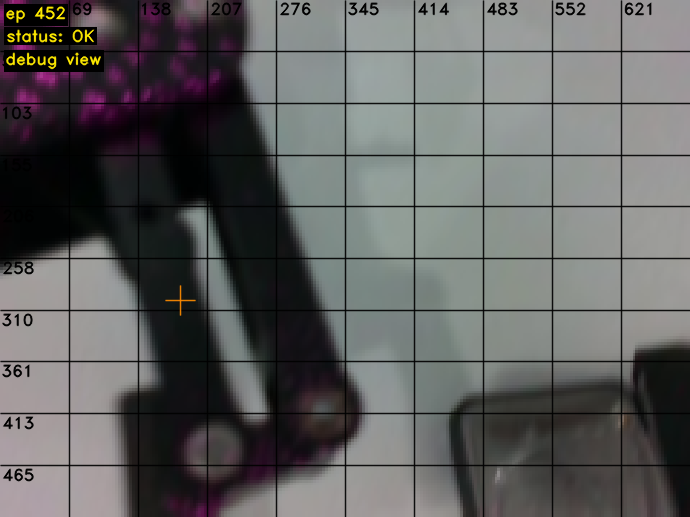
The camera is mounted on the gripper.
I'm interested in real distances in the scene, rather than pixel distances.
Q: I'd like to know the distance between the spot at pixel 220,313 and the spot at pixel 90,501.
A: 72 millimetres
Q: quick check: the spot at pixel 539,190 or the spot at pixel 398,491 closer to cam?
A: the spot at pixel 398,491
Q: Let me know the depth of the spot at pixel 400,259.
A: 274 millimetres
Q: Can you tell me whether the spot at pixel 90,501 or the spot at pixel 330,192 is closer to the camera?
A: the spot at pixel 90,501
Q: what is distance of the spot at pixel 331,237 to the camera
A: 274 millimetres
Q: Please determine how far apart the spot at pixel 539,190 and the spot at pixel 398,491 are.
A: 131 millimetres
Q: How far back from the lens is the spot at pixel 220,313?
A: 260 millimetres
